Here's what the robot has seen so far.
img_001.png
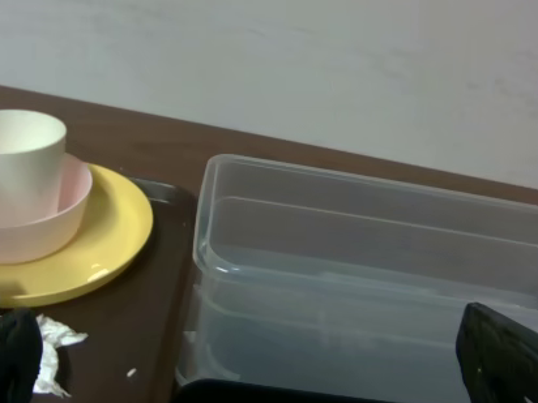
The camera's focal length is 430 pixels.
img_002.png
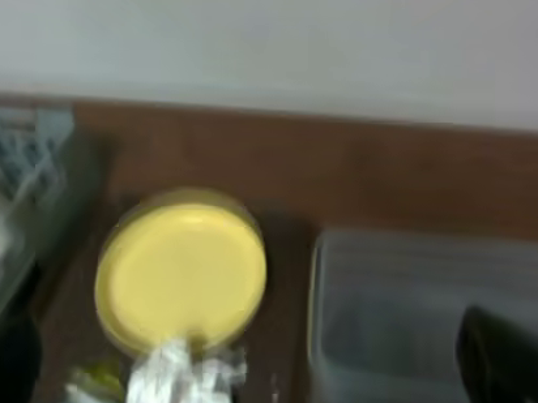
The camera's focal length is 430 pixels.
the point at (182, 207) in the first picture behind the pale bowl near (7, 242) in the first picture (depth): 13.0 cm
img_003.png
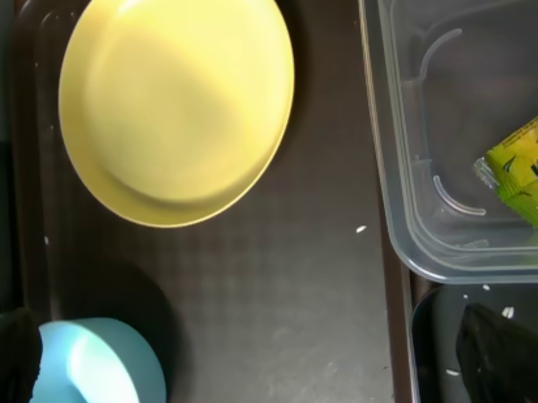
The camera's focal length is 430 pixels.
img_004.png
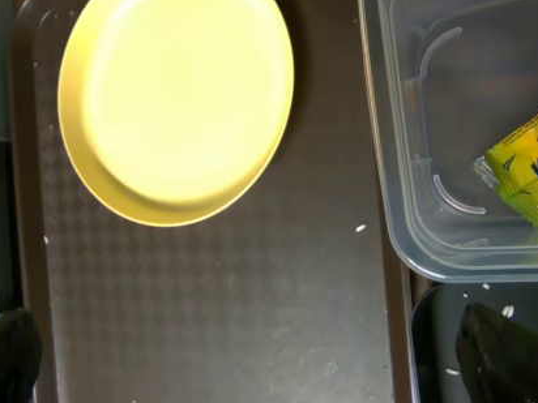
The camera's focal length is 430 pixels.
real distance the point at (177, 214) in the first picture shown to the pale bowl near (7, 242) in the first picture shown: 15.2 cm
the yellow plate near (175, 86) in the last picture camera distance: 29.3 cm
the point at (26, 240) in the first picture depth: 28.7 cm
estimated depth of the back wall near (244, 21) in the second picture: 54.4 cm
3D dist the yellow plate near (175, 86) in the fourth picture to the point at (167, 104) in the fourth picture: 1.4 cm
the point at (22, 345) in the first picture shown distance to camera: 8.7 cm
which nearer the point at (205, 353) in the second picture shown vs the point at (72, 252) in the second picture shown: The point at (205, 353) in the second picture shown
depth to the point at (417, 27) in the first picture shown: 52.4 cm
